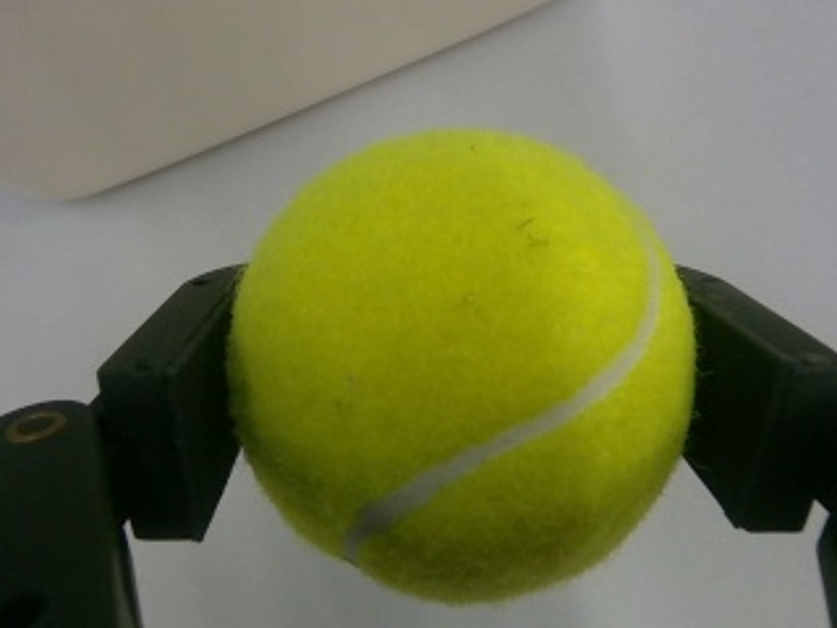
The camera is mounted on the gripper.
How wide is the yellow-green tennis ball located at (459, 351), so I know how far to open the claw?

6.4 cm.

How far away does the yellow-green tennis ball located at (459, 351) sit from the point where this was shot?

6.5 cm.

